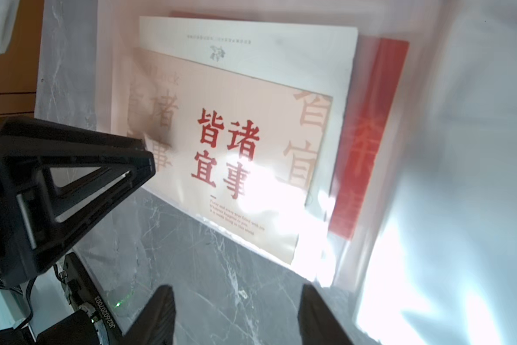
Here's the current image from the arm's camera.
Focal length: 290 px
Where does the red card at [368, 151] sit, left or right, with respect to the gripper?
Right.
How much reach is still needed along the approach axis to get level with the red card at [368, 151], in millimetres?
Still 59 millimetres.
